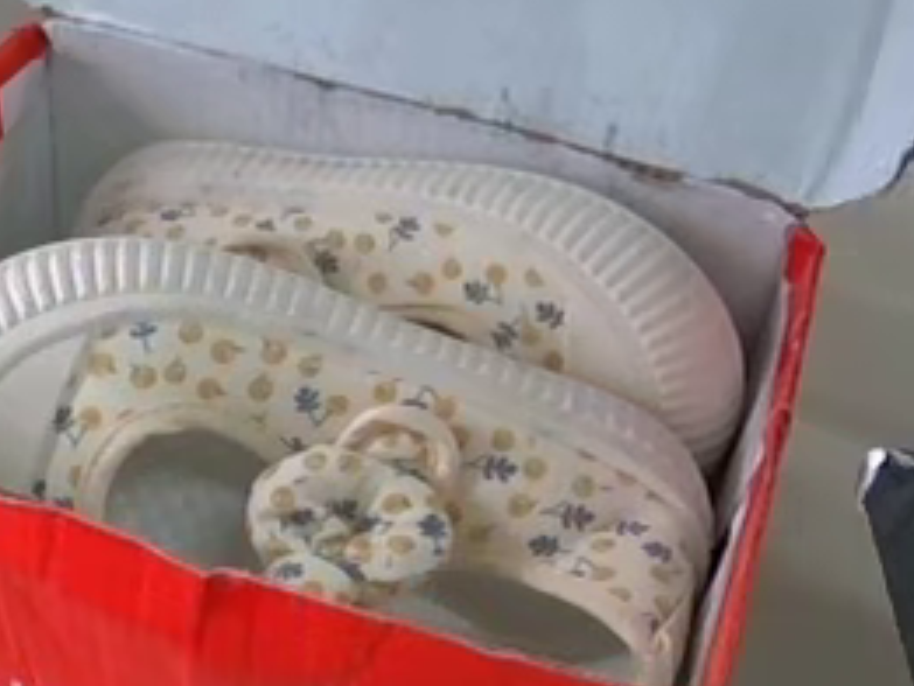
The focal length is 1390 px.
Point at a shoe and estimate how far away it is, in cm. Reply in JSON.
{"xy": [520, 264], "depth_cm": 28.6}
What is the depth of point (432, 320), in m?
0.292
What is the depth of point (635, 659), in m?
0.242
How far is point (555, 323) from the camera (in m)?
0.283
